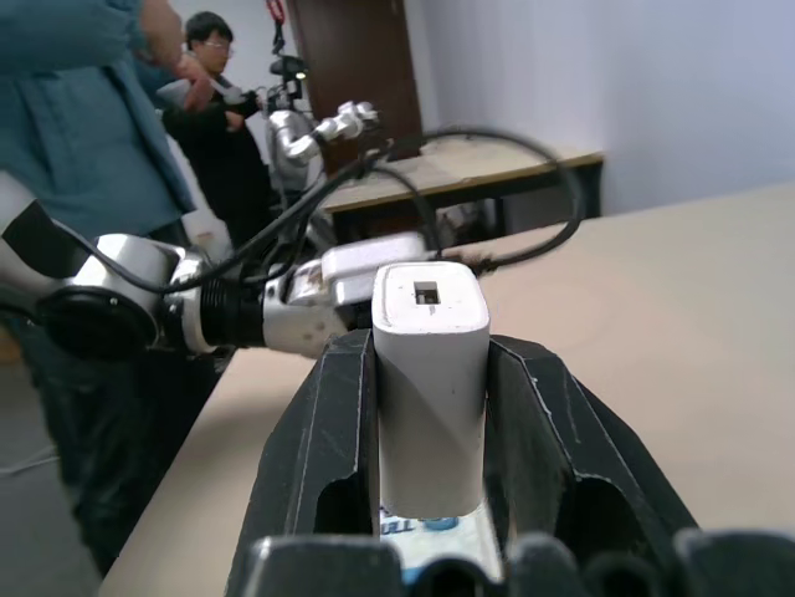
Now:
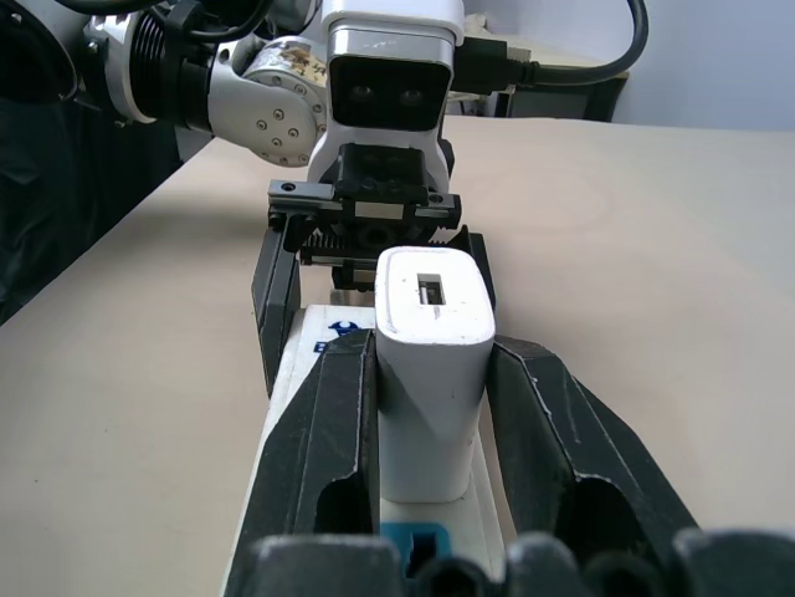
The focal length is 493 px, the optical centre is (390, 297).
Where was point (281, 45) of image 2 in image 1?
[308, 271]
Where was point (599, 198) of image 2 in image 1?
[602, 310]
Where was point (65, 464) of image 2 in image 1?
out of view
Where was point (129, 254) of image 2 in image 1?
[206, 467]
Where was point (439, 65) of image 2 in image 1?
hidden
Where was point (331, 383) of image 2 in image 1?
on the gripper
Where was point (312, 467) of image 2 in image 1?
on the gripper
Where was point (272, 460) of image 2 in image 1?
on the gripper
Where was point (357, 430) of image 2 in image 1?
on the gripper
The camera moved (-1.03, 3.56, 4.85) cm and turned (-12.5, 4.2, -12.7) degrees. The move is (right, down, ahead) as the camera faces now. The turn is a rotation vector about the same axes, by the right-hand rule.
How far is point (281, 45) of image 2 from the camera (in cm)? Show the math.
Same point in image 1: (308, 271)
Lens distortion: small
Without the rotation = (308, 271) rotated by (12.5, -4.2, 12.7) degrees = (287, 137)
Disparity in y = 137 - 45 = 92 px
Pixels from centre = 137 - 297 = -160 px
Depth = (focal length * move down - pixels from centre * move ahead) / disparity = (493 * 3.56 - (-160) * 4.85) / 92 = (1755.08 - (-776)) / 92 = 2531.08 / 92 = 27.5 cm
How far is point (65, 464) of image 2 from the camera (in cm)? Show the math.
Same point in image 1: out of view, so can't triangulate
Depth ~ 16.1 cm
